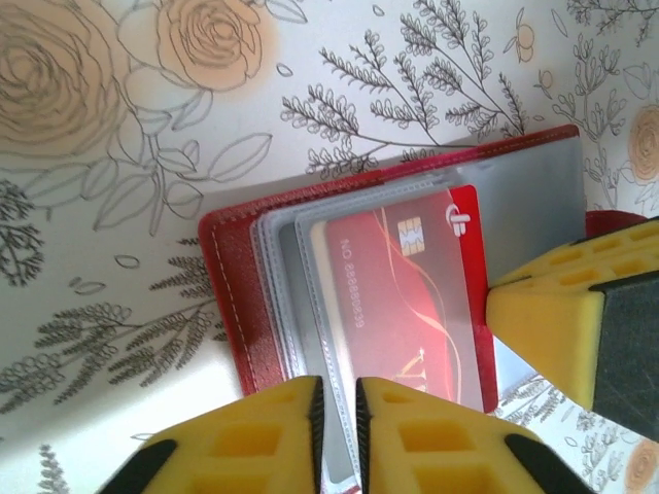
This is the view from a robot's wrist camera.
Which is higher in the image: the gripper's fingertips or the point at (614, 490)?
the gripper's fingertips
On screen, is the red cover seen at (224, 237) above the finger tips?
yes
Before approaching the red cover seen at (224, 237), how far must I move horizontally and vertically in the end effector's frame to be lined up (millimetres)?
30 millimeters to the left, 29 millimeters up
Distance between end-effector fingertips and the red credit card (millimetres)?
40 millimeters
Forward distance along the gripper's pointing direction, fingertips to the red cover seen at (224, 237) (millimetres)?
26 millimeters
